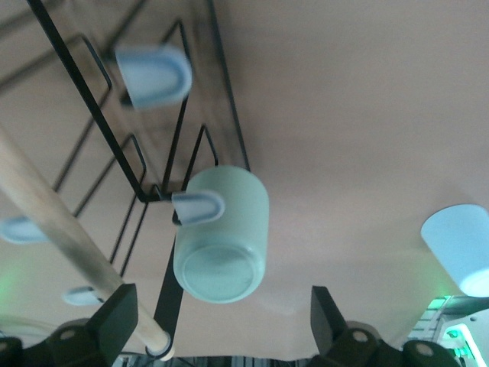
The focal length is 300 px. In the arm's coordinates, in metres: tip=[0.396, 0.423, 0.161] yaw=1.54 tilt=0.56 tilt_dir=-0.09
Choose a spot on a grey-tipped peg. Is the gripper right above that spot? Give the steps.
Grey-tipped peg: pixel (197, 207)
Going straight down, the gripper lands at: (231, 230)
Gap right in the image ≈ -0.015 m
Gap up in the image ≈ 0.044 m
Image right, in the arm's axes = (cos(yaw), sin(yaw)) = (cos(1.54), sin(1.54)) = (0.031, 1.000)
Image up, in the arm's axes = (-sin(yaw), cos(yaw)) = (-1.000, 0.031)
Move = gap right · image right + gap up · image up = -0.015 · (0.031, 1.000) + 0.044 · (-1.000, 0.031) = (-0.044, -0.014) m
Goal = tip + move = (0.396, 0.423) + (-0.044, -0.014) = (0.352, 0.409) m
Distance to move = √((-0.044)² + (-0.014)²) = 0.046 m
Lined up (within 0.02 m)? 0.046 ≥ 0.02, so no
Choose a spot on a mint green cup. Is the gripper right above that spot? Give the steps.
Mint green cup: pixel (223, 239)
Going straight down, the gripper lands at: (231, 230)
Gap right in the image ≈ -0.006 m
Gap up in the image ≈ -0.001 m
Image right, in the arm's axes = (cos(yaw), sin(yaw)) = (cos(1.54), sin(1.54)) = (0.031, 1.000)
Image up, in the arm's axes = (-sin(yaw), cos(yaw)) = (-1.000, 0.031)
Move = gap right · image right + gap up · image up = -0.006 · (0.031, 1.000) + (-0.001) · (-1.000, 0.031) = (0.001, -0.006) m
Goal = tip + move = (0.396, 0.423) + (0.001, -0.006) = (0.397, 0.417) m
Distance to move = √(0.001² + (-0.006)²) = 0.006 m
Lined up (within 0.02 m)? 0.006 < 0.02, so yes
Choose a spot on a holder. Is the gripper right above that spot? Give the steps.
Holder: pixel (232, 112)
Going straight down, the gripper lands at: (231, 230)
Gap right in the image ≈ -0.006 m
Gap up in the image ≈ 0.029 m
Image right, in the arm's axes = (cos(yaw), sin(yaw)) = (cos(1.54), sin(1.54)) = (0.031, 1.000)
Image up, in the arm's axes = (-sin(yaw), cos(yaw)) = (-1.000, 0.031)
Move = gap right · image right + gap up · image up = -0.006 · (0.031, 1.000) + 0.029 · (-1.000, 0.031) = (-0.029, -0.005) m
Goal = tip + move = (0.396, 0.423) + (-0.029, -0.005) = (0.367, 0.418) m
Distance to move = √((-0.029)² + (-0.005)²) = 0.029 m
Lined up (within 0.02 m)? 0.029 ≥ 0.02, so no
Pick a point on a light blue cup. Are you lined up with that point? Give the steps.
Light blue cup: pixel (460, 248)
Going straight down, the gripper lands at: (231, 230)
Gap right in the image ≈ 0.241 m
Gap up in the image ≈ -0.107 m
Image right, in the arm's axes = (cos(yaw), sin(yaw)) = (cos(1.54), sin(1.54)) = (0.031, 1.000)
Image up, in the arm's axes = (-sin(yaw), cos(yaw)) = (-1.000, 0.031)
Move = gap right · image right + gap up · image up = 0.241 · (0.031, 1.000) + (-0.107) · (-1.000, 0.031) = (0.114, 0.238) m
Goal = tip + move = (0.396, 0.423) + (0.114, 0.238) = (0.510, 0.661) m
Distance to move = √(0.114² + 0.238²) = 0.264 m
Lined up (within 0.02 m)? 0.264 ≥ 0.02, so no
